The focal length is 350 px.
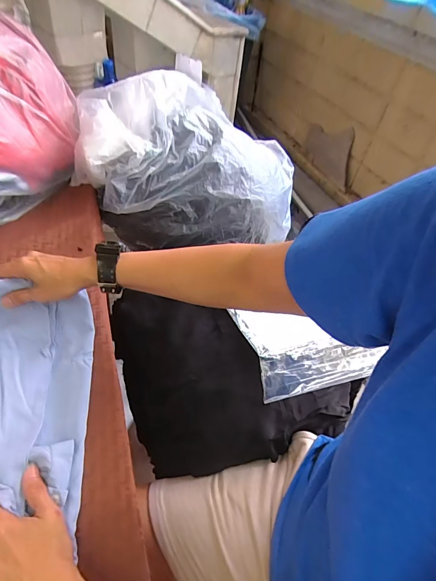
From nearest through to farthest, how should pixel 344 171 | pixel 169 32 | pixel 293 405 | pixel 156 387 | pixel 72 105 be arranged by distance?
pixel 293 405 < pixel 156 387 < pixel 72 105 < pixel 169 32 < pixel 344 171

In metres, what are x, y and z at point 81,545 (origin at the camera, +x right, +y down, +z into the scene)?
(-0.141, 0.264, 0.328)

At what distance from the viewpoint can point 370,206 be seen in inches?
10.58

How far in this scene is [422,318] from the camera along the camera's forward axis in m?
0.221

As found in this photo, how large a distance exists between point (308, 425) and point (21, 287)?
1.472 ft

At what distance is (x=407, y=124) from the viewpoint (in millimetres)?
1631

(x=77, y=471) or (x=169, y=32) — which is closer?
(x=77, y=471)

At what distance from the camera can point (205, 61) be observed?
3.368 feet

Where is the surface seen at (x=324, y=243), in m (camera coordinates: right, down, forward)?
(0.087, -0.037, 0.301)

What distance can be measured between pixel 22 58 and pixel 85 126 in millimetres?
144

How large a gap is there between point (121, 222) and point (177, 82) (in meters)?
0.349

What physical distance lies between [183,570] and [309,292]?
0.382m

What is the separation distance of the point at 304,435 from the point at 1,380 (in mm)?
423

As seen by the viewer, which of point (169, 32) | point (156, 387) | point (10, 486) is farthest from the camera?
point (169, 32)

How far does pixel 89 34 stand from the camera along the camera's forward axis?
35.06 inches

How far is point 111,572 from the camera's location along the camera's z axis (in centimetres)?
31.8

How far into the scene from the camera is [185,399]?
0.491m

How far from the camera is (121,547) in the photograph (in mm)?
337

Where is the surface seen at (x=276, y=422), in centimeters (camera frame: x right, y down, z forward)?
(8.0, 18.3, 47.1)

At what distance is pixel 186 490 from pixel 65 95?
774mm

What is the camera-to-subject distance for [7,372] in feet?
1.446

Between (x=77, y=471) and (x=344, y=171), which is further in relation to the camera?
(x=344, y=171)
